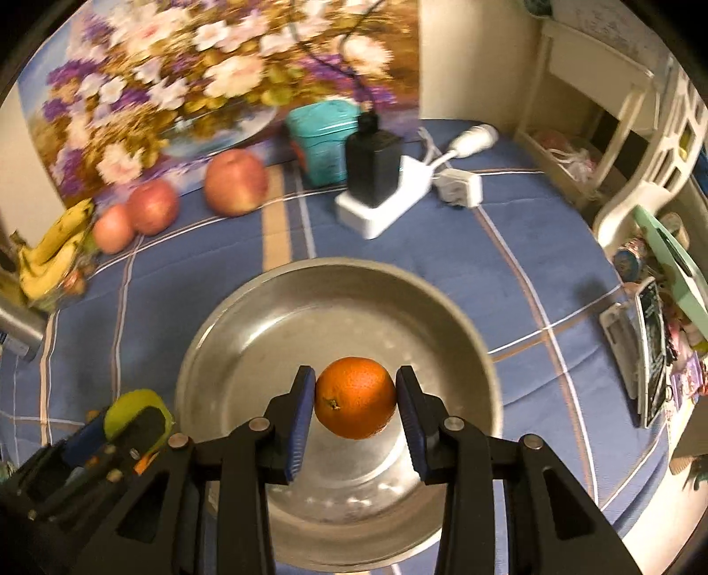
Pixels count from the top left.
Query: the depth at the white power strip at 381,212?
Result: Roughly 24.2 cm.
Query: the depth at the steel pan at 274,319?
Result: Roughly 21.7 cm.
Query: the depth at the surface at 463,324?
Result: Roughly 18.3 cm.
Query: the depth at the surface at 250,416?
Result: Roughly 18.6 cm.
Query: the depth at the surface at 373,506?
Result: Roughly 15.5 cm.
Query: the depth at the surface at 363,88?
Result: Roughly 26.7 cm.
